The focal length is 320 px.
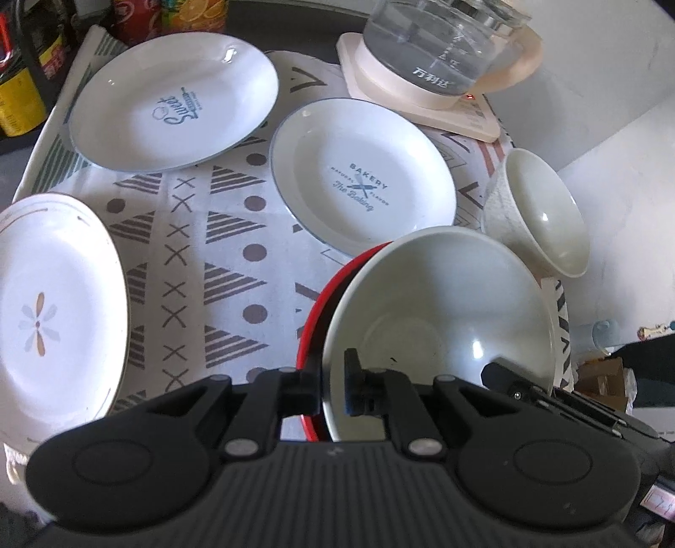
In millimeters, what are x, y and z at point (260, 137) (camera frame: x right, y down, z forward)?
(-68, -134, 265)

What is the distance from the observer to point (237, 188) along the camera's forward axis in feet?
0.803

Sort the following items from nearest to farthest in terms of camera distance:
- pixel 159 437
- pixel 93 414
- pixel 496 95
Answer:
pixel 159 437 < pixel 93 414 < pixel 496 95

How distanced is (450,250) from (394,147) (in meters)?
0.174

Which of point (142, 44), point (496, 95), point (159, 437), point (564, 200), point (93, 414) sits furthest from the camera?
point (496, 95)

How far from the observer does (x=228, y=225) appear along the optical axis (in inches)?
9.21

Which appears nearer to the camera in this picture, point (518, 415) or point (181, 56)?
point (518, 415)

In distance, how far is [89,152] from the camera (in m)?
0.185

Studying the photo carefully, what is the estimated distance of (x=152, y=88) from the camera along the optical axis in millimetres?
243

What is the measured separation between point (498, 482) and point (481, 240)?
5.45 inches

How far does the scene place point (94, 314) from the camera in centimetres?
17.9

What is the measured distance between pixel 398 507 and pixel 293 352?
0.189 metres

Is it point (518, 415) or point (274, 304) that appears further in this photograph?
point (274, 304)

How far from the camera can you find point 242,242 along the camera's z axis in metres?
0.234

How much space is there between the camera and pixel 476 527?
35 millimetres

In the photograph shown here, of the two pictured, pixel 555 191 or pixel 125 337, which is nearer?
pixel 125 337

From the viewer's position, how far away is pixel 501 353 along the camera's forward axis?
186 mm

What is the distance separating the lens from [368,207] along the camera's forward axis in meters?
0.274

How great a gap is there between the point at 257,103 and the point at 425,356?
25.3cm

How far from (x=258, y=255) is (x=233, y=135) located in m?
0.113

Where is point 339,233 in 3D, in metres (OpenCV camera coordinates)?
(0.005, -0.040, 0.259)

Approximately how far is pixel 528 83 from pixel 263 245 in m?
0.606

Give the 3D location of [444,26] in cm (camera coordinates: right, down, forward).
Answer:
(10.2, -23.5, 20.5)
